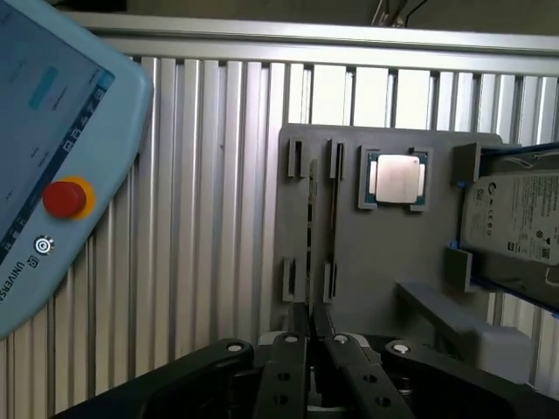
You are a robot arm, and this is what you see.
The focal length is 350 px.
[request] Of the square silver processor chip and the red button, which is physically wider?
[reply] square silver processor chip
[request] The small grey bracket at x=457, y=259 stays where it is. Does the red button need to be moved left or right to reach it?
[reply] right
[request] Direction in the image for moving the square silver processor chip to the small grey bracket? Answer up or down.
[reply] down
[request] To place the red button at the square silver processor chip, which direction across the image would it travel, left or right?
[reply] right
